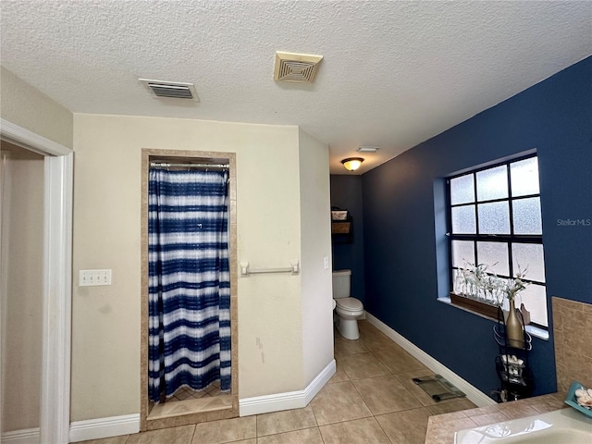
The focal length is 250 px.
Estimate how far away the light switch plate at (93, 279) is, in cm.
177.3
